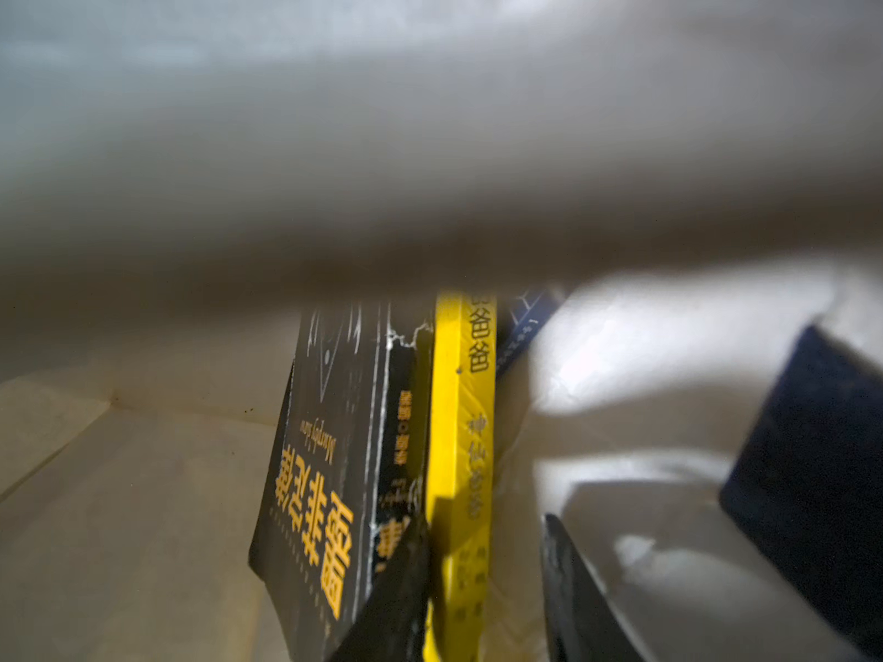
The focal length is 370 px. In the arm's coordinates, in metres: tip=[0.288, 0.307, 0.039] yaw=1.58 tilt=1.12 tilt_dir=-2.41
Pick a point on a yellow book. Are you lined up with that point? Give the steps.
Yellow book: pixel (461, 435)
Where the gripper would land if lowered vertically: (476, 534)
Error right in the picture ≈ 0.001 m
Error up in the picture ≈ 0.023 m
Picture right, in the arm's axes = (cos(yaw), sin(yaw)) = (cos(1.58), sin(1.58)) = (-0.009, 1.000)
Picture up, in the arm's axes = (-sin(yaw), cos(yaw)) = (-1.000, -0.009)
Move = error right × picture right + error up × picture up = 0.001 × (-0.009, 1.000) + 0.023 × (-1.000, -0.009) = (-0.023, 0.001) m
Target = tip + move = (0.288, 0.307) + (-0.023, 0.001) = (0.265, 0.308) m
Length of the move = √((-0.023)² + 0.001²) = 0.023 m
Lined up (within 0.02 m)? 0.023 ≥ 0.02, so no
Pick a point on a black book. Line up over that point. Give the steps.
Black book: pixel (324, 459)
Where the gripper would land if lowered vertically: (476, 534)
Error right in the picture ≈ -0.064 m
Error up in the picture ≈ 0.015 m
Picture right, in the arm's axes = (cos(yaw), sin(yaw)) = (cos(1.58), sin(1.58)) = (-0.009, 1.000)
Picture up, in the arm's axes = (-sin(yaw), cos(yaw)) = (-1.000, -0.009)
Move = error right × picture right + error up × picture up = -0.064 × (-0.009, 1.000) + 0.015 × (-1.000, -0.009) = (-0.014, -0.064) m
Target = tip + move = (0.288, 0.307) + (-0.014, -0.064) = (0.274, 0.243) m
Length of the move = √((-0.014)² + (-0.064)²) = 0.066 m
Lined up to begin with (within 0.02 m)? 0.066 ≥ 0.02, so no
